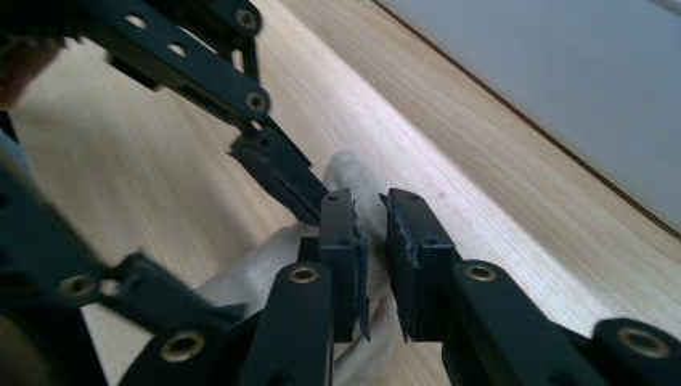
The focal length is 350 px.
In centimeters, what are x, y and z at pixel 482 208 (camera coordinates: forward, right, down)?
(15.8, 6.5, 0.7)

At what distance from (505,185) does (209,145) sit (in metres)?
0.149

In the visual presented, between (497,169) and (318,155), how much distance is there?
8.6 cm

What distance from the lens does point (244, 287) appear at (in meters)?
0.112

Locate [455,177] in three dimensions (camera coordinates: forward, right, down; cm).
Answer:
(16.6, 5.5, -0.7)

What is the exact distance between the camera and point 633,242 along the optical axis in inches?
5.79

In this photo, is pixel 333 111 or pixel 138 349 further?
pixel 333 111

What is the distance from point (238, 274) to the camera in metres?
0.117

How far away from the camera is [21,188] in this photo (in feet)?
0.243

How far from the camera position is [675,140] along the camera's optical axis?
0.392 ft

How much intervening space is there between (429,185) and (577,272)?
7.0 cm

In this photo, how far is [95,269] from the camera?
82mm

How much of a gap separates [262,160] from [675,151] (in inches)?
5.63

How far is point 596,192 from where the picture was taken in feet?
0.517

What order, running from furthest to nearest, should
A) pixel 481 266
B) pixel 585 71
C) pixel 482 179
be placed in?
1. pixel 482 179
2. pixel 585 71
3. pixel 481 266

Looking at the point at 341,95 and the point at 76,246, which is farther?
the point at 341,95

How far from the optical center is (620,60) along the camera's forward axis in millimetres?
118

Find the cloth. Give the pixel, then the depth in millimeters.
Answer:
(241,282), 114 millimeters
